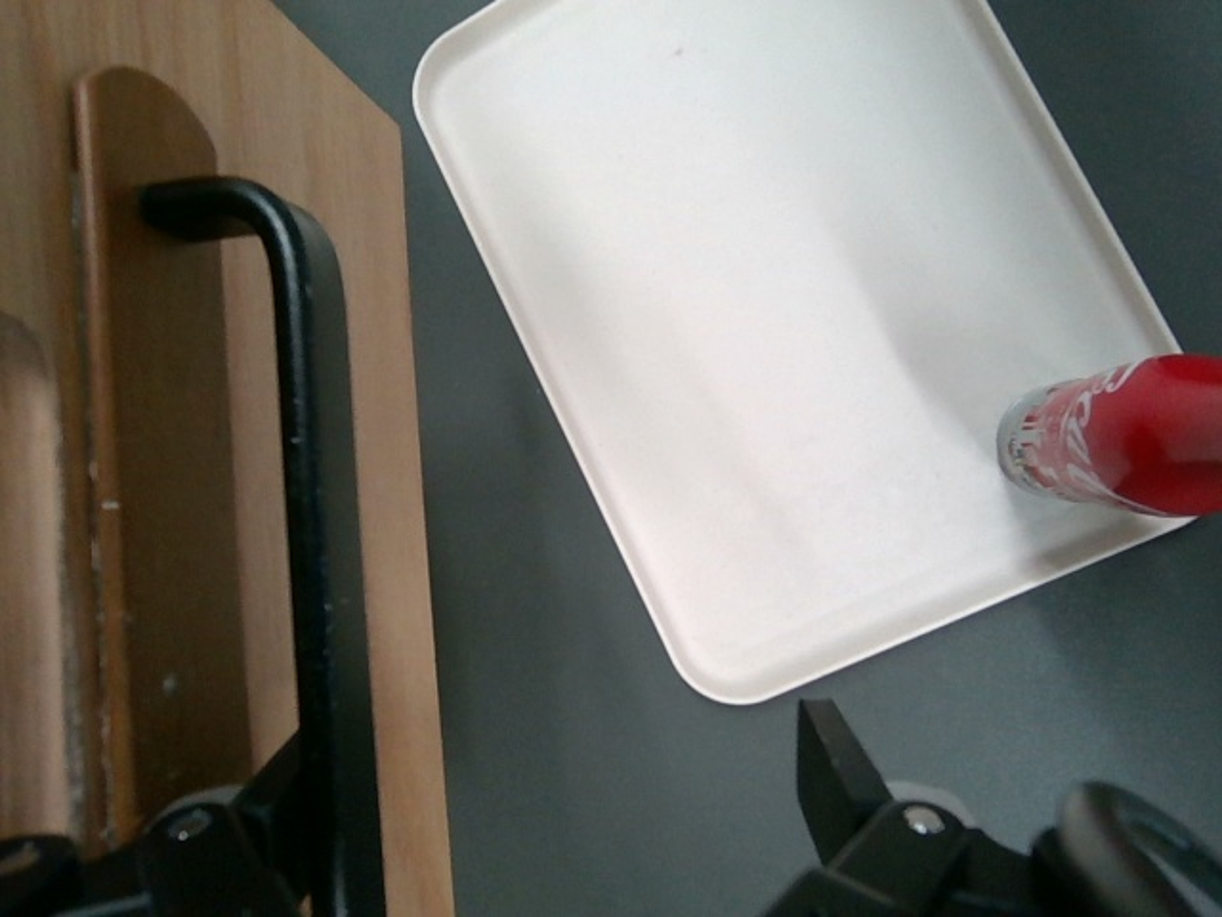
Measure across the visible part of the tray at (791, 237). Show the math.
Physical span ≈ 27.3 cm
Edges: (550, 398), (1069, 156)
Apparent span = √((1069 − 550)² + (398 − 156)²) = 573 px
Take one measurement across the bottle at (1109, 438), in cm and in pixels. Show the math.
Physical span ≈ 4.4 cm
Edges: (1109, 371), (1109, 503)
Apparent span = 503 − 371 = 132 px
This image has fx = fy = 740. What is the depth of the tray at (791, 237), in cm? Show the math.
Depth = focal length × physical span ÷ apparent span = 740 × 27.3 ÷ 573 = 35.3 cm
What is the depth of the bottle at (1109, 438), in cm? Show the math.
Depth = focal length × physical span ÷ apparent span = 740 × 4.4 ÷ 132 = 24.7 cm
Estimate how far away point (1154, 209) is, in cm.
33.3
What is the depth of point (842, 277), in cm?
36.2
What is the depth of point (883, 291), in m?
0.358
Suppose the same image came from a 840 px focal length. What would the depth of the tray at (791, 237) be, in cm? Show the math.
Depth = focal length × physical span ÷ apparent span = 840 × 27.3 ÷ 573 = 40.0 cm
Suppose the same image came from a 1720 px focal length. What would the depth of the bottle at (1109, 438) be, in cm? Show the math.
Depth = focal length × physical span ÷ apparent span = 1720 × 4.4 ÷ 132 = 57.3 cm
